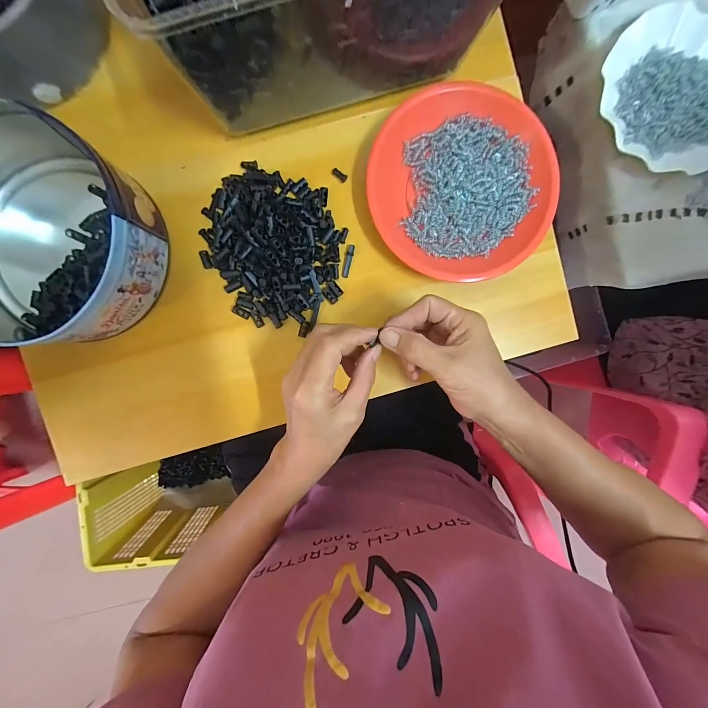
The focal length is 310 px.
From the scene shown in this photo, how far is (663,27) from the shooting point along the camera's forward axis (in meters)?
0.360

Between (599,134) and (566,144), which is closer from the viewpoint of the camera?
(599,134)

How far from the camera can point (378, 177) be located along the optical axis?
0.317m

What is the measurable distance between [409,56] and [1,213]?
433 mm

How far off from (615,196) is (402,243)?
290 mm

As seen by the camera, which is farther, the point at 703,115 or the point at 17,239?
the point at 703,115

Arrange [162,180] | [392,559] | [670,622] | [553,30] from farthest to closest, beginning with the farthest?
[553,30]
[162,180]
[670,622]
[392,559]

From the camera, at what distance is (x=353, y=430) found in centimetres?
26.0

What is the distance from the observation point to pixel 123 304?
28.9 cm

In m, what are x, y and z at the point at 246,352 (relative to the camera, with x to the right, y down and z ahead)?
(-0.119, -0.002, 0.339)

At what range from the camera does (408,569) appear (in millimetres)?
197

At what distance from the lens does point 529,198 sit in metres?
0.331

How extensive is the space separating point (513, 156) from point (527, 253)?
107 millimetres

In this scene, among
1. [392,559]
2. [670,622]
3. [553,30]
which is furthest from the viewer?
[553,30]

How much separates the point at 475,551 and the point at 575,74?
0.568 m

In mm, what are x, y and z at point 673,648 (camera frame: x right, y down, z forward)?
(162, 150, 156)

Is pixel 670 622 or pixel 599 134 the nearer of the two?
pixel 670 622

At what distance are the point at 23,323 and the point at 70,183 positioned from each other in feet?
0.538

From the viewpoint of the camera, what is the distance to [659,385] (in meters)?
0.465

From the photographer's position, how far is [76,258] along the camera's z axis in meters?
0.306

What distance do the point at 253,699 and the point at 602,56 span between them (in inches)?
26.13

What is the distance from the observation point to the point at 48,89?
0.300m

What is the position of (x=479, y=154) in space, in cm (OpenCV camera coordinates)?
(13.3, -21.2, 32.6)
